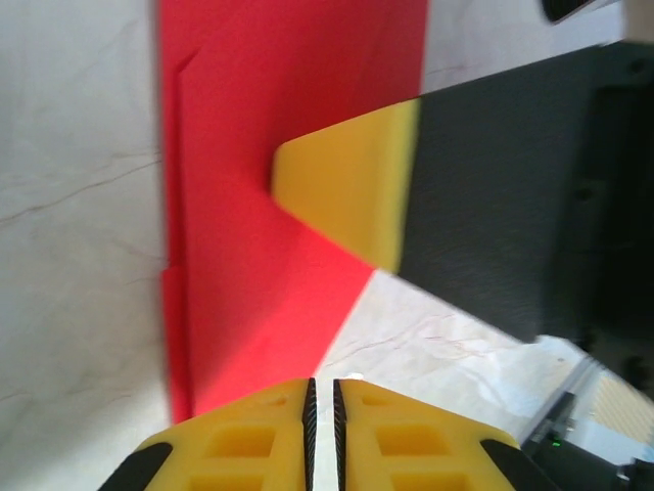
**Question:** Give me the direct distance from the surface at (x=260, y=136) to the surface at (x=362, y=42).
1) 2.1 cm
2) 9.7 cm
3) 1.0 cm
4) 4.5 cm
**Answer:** 4

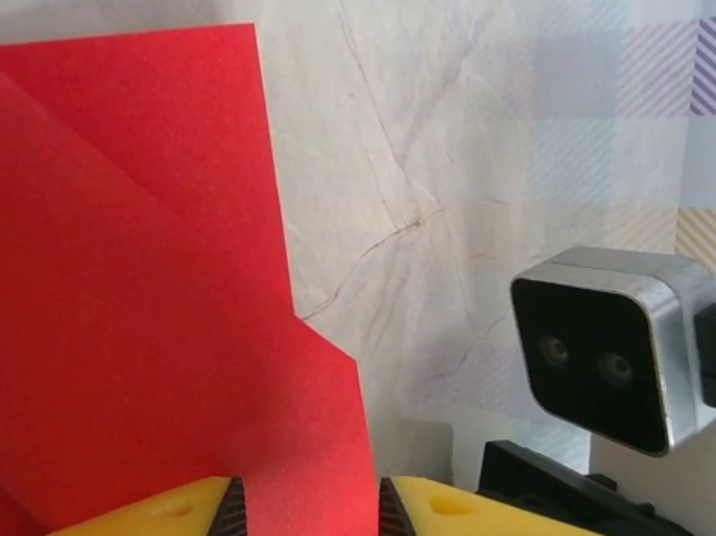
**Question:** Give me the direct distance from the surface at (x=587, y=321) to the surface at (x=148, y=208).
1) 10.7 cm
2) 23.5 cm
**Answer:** 1

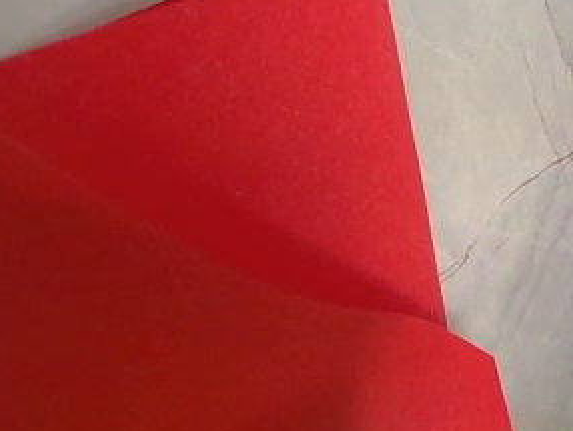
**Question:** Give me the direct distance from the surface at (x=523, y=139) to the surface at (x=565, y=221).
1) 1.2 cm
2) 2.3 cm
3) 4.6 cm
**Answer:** 2

